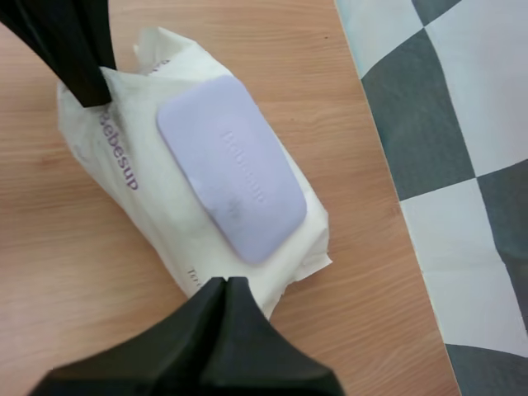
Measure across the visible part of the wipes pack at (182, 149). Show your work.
Actual size ≈ 16.9 cm
Opposite edges: (119, 72), (290, 282)
Apparent size = √((290 − 119)² + (282 − 72)²) = 271 px
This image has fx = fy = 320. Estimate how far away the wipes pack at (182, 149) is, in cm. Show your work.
Distance from the camera = focal length × actual size ÷ apparent size = 320 × 16.9 ÷ 271 = 20.0 cm
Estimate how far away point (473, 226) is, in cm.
28.9
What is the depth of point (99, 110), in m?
0.189
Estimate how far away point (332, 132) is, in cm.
34.7
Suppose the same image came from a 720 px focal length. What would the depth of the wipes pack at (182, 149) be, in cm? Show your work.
Distance from the camera = focal length × actual size ÷ apparent size = 720 × 16.9 ÷ 271 = 44.9 cm
